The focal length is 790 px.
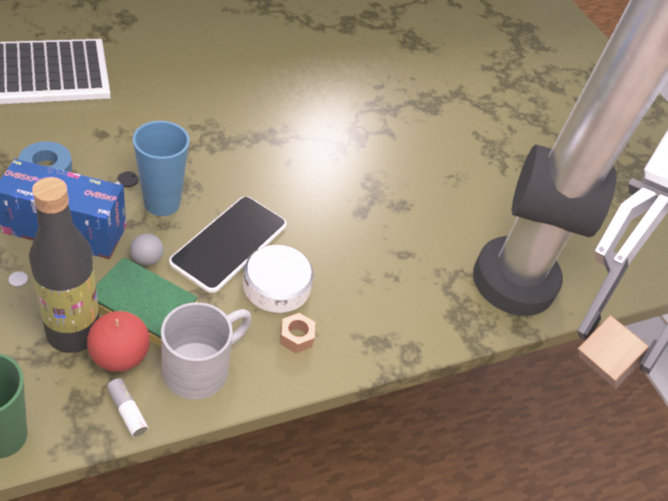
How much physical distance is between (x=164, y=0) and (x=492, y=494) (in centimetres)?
110.2

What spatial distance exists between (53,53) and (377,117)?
49.7 cm

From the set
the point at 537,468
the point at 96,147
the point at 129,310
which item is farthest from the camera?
the point at 537,468

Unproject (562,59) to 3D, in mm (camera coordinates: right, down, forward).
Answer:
(409, -342, 1410)

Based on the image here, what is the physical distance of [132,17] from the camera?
4.239ft

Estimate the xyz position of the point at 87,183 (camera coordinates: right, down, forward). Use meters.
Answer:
(-0.295, -0.080, 0.942)

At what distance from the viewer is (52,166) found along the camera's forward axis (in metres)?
1.028

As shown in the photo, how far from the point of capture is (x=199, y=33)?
1.293m

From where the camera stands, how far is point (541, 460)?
1606 mm

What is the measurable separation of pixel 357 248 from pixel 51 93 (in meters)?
0.496

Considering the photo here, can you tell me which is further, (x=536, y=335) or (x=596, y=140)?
(x=536, y=335)

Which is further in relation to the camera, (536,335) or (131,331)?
(536,335)

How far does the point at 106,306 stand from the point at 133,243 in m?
0.091

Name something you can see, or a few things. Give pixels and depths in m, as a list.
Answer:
- phone [227,244]: 1.003 m
- bottle [62,270]: 0.772 m
- cube [613,351]: 0.565 m
- ball [146,250]: 0.943 m

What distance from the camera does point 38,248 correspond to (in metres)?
0.763

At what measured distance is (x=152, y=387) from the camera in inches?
34.11

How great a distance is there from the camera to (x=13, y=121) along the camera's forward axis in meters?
1.097

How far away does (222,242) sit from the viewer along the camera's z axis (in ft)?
3.293
